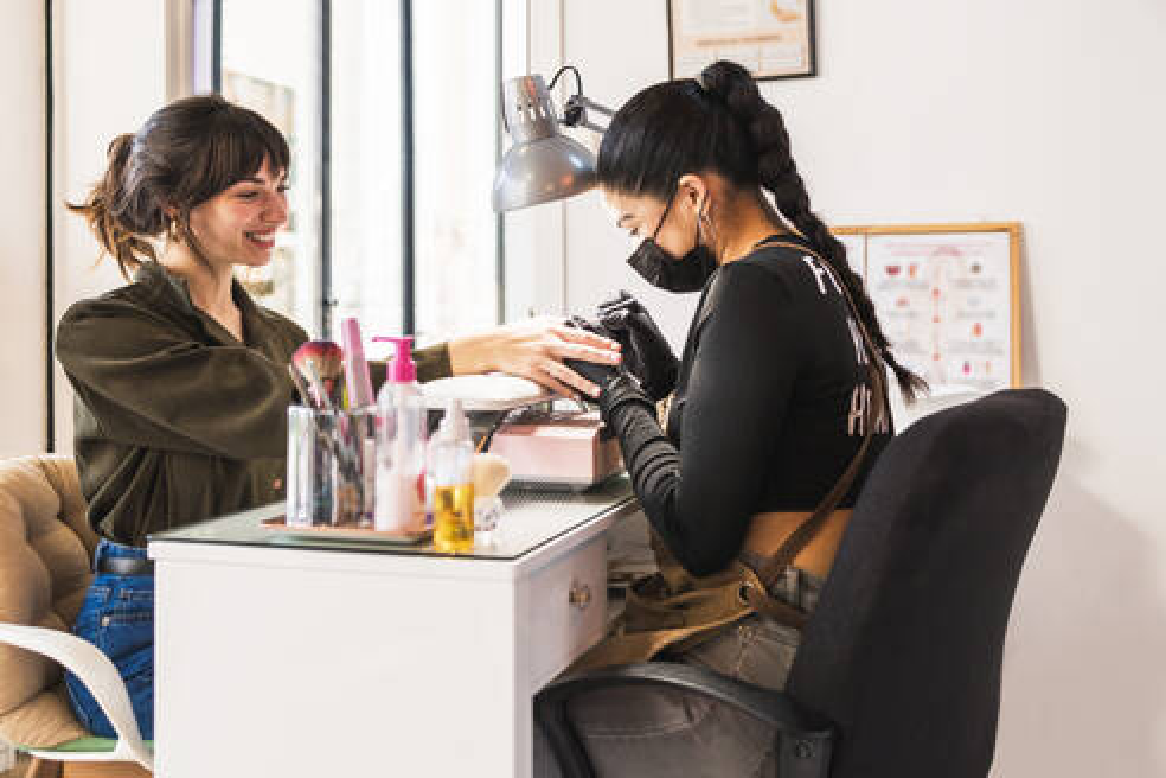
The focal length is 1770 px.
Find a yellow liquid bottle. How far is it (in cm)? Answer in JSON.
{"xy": [453, 518], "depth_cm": 176.5}
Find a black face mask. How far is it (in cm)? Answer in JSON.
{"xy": [674, 266], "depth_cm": 228.6}
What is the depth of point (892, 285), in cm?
305.0
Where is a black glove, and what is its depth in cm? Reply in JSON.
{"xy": [641, 345], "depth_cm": 240.4}
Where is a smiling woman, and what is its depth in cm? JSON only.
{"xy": [204, 361], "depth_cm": 214.2}
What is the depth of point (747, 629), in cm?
196.4
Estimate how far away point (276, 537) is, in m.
1.829
